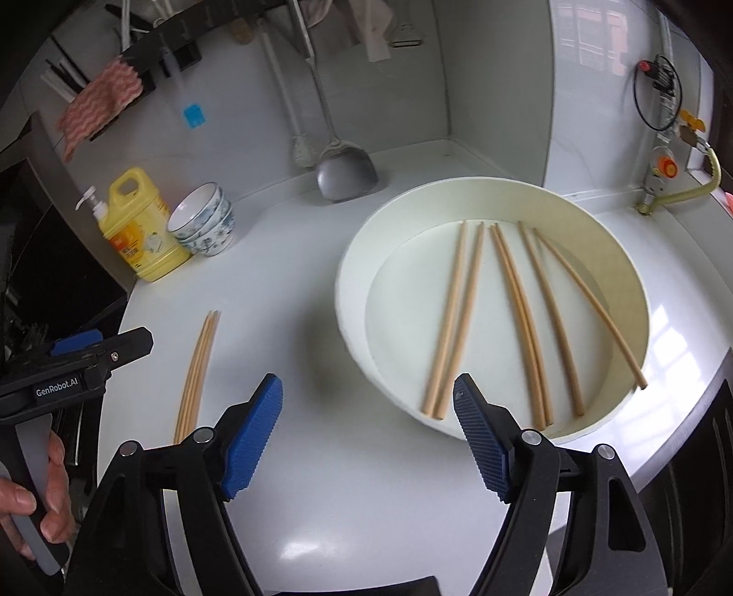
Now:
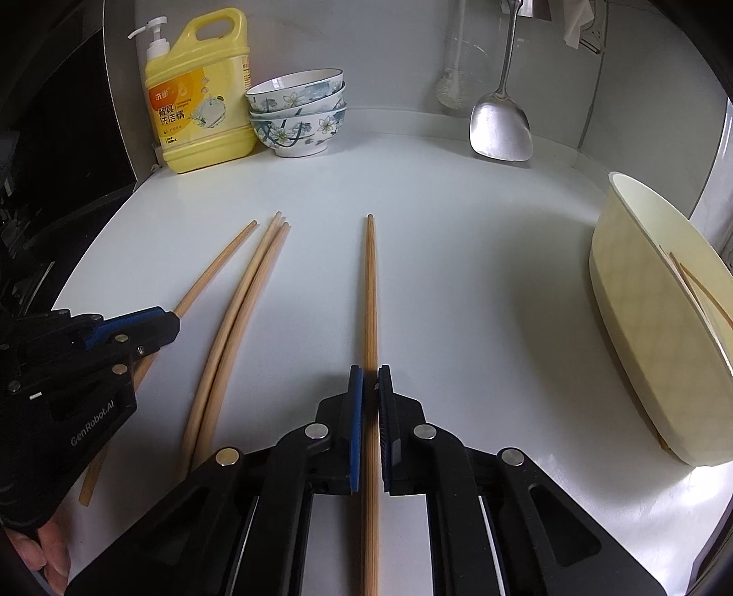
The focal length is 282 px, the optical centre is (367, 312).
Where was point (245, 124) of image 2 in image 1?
[177, 242]
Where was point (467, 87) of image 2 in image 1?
[314, 143]
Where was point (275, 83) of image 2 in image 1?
[181, 209]
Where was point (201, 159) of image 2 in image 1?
[161, 271]
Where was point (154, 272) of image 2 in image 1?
[156, 359]
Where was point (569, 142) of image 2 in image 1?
[436, 135]
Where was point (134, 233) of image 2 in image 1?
hidden
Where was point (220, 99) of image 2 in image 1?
[155, 234]
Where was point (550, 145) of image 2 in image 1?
[414, 148]
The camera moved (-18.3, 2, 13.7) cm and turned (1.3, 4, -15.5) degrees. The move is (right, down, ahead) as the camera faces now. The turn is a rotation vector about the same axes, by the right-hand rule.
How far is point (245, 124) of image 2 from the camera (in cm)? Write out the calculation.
In image 1: (177, 242)
Lens distortion: too large to triangulate
Depth ≈ 27.0 cm
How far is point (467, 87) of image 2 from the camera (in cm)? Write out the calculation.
In image 1: (314, 143)
Lens distortion: too large to triangulate
Depth ≈ 28.9 cm
